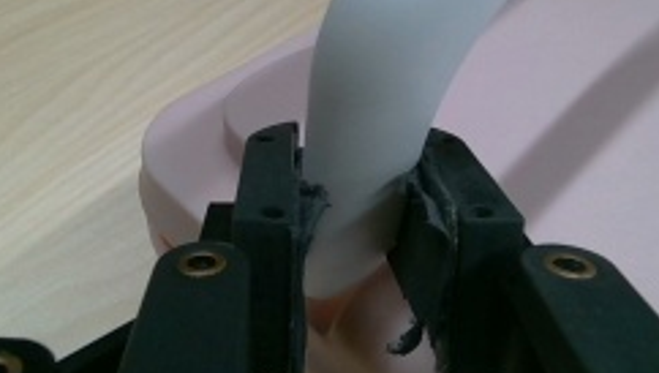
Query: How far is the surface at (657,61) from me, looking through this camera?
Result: Looks like 0.168 meters.
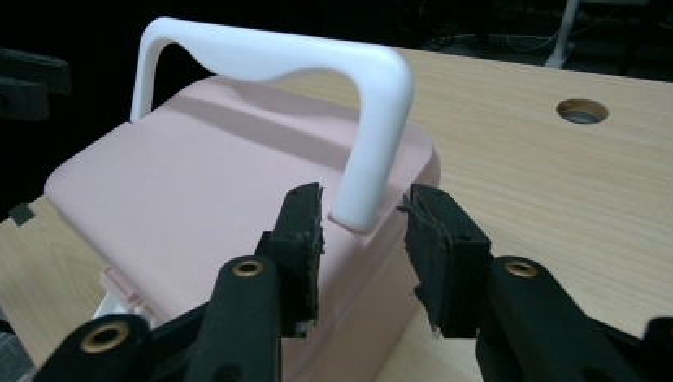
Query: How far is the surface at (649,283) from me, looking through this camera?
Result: Looks like 0.258 meters.
